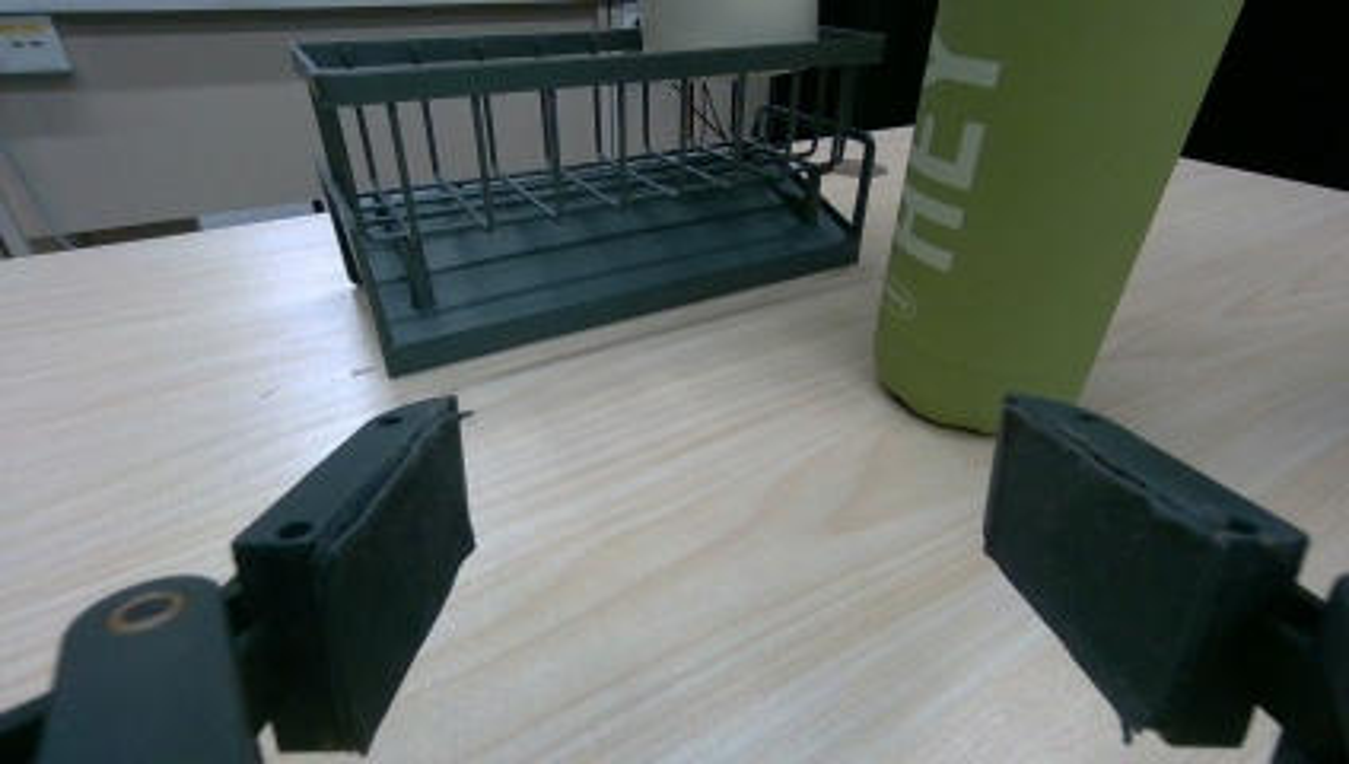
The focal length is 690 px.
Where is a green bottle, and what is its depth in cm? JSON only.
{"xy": [1064, 81], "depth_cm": 16.5}
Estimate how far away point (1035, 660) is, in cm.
15.5
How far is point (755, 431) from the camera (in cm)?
22.9
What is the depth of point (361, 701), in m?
0.07
